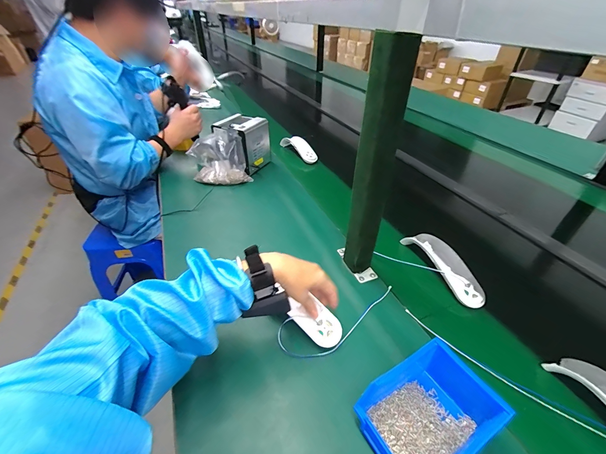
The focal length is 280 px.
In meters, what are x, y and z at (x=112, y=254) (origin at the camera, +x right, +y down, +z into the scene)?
(-0.685, 0.098, 1.009)

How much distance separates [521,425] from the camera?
0.51 meters

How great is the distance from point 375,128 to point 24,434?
0.44 metres

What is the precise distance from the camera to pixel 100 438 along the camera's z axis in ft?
0.65

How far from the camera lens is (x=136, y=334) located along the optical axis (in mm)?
307

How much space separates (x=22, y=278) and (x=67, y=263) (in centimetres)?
18.6

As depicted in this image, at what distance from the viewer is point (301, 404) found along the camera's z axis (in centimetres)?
38.4

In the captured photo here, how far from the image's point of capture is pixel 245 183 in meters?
0.83

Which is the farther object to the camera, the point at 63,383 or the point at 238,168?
the point at 238,168

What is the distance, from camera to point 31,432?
0.17 m

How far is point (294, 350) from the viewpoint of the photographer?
0.43 meters

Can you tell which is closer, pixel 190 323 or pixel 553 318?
pixel 190 323

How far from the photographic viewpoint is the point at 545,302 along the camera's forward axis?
3.130 feet

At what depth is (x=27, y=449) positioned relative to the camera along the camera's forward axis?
0.543 ft

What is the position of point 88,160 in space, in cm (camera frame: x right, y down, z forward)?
(-57.0, -17.7, 74.7)

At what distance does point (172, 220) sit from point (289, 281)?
0.47 metres

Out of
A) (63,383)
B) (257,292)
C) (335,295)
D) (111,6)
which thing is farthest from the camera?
(111,6)

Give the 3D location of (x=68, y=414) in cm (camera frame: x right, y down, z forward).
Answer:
(-16.5, 13.3, 19.8)

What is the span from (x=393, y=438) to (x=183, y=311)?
292 millimetres

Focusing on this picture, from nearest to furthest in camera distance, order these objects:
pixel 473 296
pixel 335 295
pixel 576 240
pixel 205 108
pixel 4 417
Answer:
pixel 4 417
pixel 335 295
pixel 473 296
pixel 576 240
pixel 205 108

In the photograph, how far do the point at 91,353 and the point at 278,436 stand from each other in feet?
0.79

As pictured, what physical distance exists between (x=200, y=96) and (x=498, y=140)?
184.6 centimetres

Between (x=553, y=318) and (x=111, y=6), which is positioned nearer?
(x=111, y=6)
